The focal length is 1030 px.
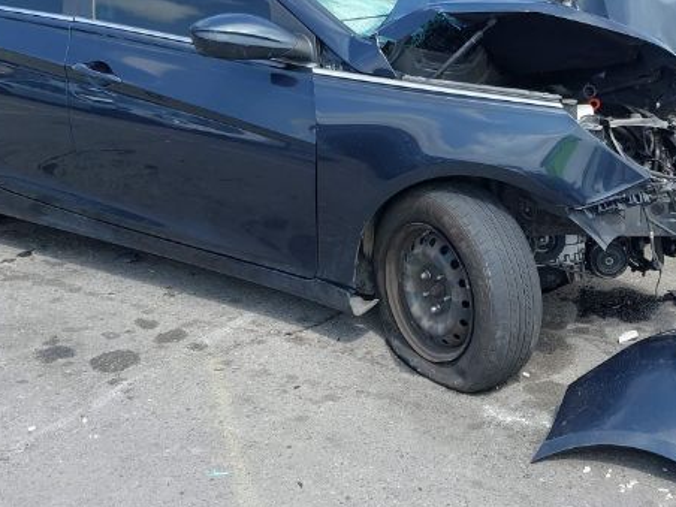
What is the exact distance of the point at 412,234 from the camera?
3.74 metres

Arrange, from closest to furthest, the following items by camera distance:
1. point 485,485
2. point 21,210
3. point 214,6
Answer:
point 485,485 → point 214,6 → point 21,210

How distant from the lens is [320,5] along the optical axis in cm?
395

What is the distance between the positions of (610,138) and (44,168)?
262cm

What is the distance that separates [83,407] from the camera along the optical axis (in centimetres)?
385

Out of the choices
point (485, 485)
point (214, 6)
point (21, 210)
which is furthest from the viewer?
point (21, 210)

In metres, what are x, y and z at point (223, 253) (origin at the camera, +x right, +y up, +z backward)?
(-0.47, 0.00, -4.28)

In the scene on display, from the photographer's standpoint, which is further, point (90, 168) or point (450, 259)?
point (90, 168)

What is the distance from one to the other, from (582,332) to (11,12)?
2985mm

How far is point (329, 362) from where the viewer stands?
13.4 ft

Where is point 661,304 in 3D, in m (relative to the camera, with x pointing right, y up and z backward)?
(1.41, -0.22, -4.42)

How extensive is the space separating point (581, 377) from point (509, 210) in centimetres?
65

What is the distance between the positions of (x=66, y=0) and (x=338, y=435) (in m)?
2.38

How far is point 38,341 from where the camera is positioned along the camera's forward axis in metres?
4.39

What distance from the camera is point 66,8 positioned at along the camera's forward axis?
460 cm

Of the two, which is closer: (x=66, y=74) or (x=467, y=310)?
(x=467, y=310)

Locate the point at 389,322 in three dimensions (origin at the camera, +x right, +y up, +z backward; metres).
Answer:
(0.20, -0.26, -3.96)

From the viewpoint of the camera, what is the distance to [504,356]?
3577 mm

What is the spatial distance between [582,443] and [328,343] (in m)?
1.33

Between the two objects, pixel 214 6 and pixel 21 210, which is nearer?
pixel 214 6

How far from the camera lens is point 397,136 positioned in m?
3.62

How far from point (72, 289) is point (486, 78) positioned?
224cm

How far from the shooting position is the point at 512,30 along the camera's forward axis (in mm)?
3777
